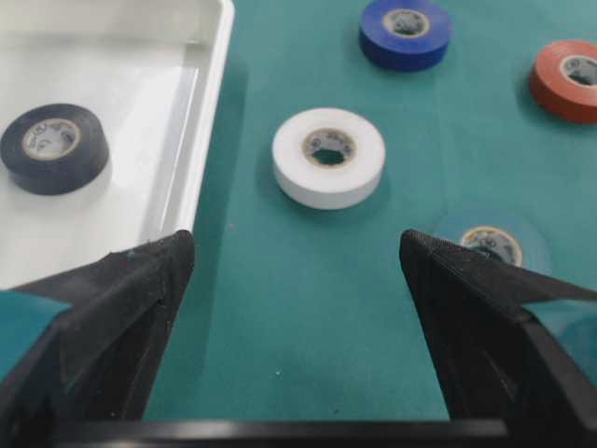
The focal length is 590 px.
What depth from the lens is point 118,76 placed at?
1.522ft

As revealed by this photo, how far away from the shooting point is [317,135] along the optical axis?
1.358ft

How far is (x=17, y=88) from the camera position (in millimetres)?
453

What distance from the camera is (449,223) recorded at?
0.374 m

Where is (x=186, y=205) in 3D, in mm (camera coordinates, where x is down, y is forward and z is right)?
(-8, 344, -61)

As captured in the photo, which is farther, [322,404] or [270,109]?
[270,109]

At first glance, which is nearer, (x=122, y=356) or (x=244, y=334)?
(x=122, y=356)

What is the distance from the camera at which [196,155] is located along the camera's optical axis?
367 mm

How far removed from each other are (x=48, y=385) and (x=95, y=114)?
38.0 centimetres

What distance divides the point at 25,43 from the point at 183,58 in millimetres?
131

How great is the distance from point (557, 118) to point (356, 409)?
0.277 metres

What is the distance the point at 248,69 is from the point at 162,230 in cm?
16.3

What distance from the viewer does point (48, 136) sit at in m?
0.406

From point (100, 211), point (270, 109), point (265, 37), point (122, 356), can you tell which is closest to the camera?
point (122, 356)

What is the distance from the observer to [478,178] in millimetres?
413

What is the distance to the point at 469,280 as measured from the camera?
0.380 ft

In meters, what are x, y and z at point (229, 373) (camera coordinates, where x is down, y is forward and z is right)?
(0.086, 0.329, -0.034)

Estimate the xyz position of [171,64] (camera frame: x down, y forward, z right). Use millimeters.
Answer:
(-123, 473, -96)

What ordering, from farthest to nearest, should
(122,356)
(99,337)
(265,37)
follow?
(265,37)
(122,356)
(99,337)

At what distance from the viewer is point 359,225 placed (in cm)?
38.9

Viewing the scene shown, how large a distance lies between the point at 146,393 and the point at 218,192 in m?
0.275

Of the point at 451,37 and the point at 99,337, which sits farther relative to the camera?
the point at 451,37

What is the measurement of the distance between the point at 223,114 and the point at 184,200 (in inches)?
4.70
